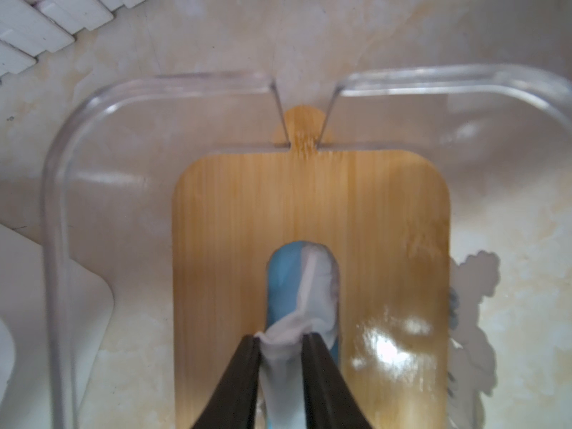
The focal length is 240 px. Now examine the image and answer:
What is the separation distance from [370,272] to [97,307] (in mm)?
164

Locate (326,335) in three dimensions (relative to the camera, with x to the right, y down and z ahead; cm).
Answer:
(1.6, 4.4, 9.5)

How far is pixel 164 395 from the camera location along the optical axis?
0.544ft

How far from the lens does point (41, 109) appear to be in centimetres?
16.2

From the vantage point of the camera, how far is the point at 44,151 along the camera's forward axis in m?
0.163

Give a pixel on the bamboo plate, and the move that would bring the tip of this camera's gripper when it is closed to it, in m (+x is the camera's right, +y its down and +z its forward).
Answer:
[228,222], offset (-0.020, -0.046, 0.002)

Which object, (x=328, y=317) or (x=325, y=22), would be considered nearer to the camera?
(x=328, y=317)

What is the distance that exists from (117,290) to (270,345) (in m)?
0.134

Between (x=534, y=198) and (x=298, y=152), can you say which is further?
(x=534, y=198)

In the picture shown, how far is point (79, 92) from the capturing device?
16.0 cm

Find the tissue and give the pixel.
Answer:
[313, 289]

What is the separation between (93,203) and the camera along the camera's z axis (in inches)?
6.42

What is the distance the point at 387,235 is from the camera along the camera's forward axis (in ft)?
0.308

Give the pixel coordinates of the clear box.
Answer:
(51,222)

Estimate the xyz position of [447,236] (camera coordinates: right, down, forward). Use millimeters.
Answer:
(60, 7, 92)

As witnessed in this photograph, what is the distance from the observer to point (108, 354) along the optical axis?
0.167 m

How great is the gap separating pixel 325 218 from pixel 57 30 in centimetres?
20.0

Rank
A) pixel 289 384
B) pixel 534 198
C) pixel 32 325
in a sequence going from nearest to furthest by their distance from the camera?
pixel 289 384, pixel 32 325, pixel 534 198

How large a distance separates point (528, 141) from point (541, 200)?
3.3cm

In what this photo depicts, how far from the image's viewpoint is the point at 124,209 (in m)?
0.162
